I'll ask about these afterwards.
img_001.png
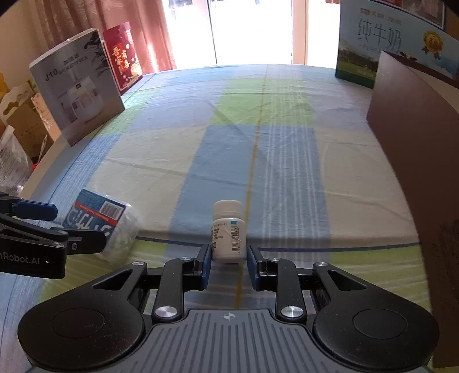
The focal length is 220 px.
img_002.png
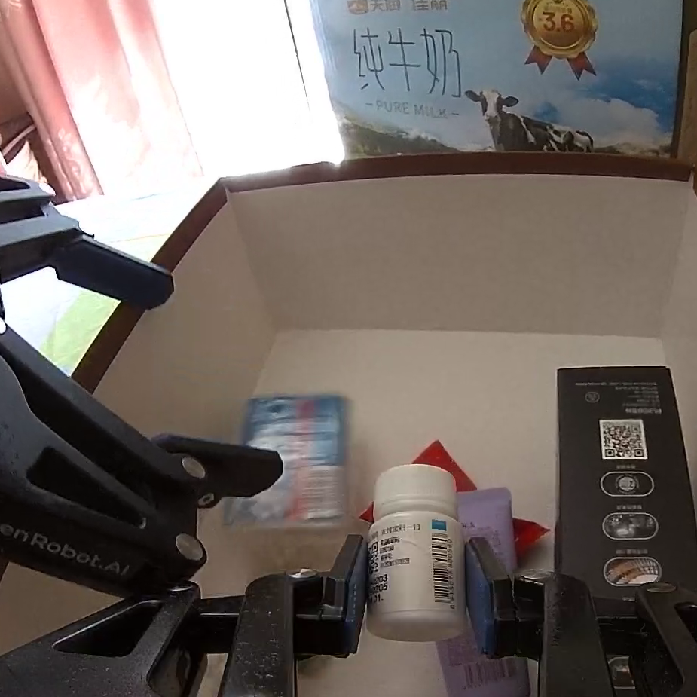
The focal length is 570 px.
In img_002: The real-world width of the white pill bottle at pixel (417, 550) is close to 0.9 in.
